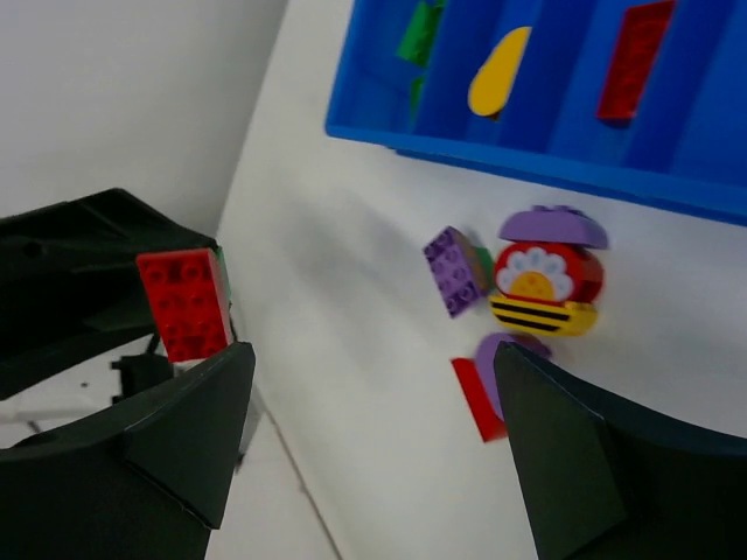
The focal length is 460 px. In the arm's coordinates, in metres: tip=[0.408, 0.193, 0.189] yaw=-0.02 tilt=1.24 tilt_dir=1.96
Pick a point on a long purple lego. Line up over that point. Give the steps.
Long purple lego: pixel (483, 373)
Spot straight below the gripper: (624, 359)
Gap right in the picture: about -0.084 m
Gap up in the picture: about -0.007 m
Picture right, in the arm's axes = (cos(yaw), sin(yaw)) = (cos(-0.02), sin(-0.02)) = (1.000, -0.020)
Picture up, in the arm's axes = (-sin(yaw), cos(yaw)) = (0.020, 1.000)
Move = gap right * picture right + gap up * picture up = -0.084 * (1.000, -0.020) + (-0.007) * (0.020, 1.000) = (-0.084, -0.005) m
Target = tip + move = (0.408, 0.193) + (-0.084, -0.005) = (0.324, 0.188) m
Distance to move = sqrt((-0.084)^2 + (-0.005)^2) = 0.084 m
Already lined up (within 0.02 m)? 0.084 >= 0.02, so no
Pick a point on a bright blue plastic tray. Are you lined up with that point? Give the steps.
Bright blue plastic tray: pixel (678, 160)
Spot straight below the gripper: (624, 359)
Gap right in the picture: about 0.045 m
Gap up in the picture: about 0.111 m
Picture right, in the arm's axes = (cos(yaw), sin(yaw)) = (cos(-0.02), sin(-0.02)) = (1.000, -0.020)
Picture up, in the arm's axes = (-sin(yaw), cos(yaw)) = (0.020, 1.000)
Move = gap right * picture right + gap up * picture up = 0.045 * (1.000, -0.020) + 0.111 * (0.020, 1.000) = (0.047, 0.110) m
Target = tip + move = (0.408, 0.193) + (0.047, 0.110) = (0.455, 0.303) m
Distance to move = sqrt(0.047^2 + 0.110^2) = 0.120 m
Lined up (within 0.02 m)? 0.120 >= 0.02, so no
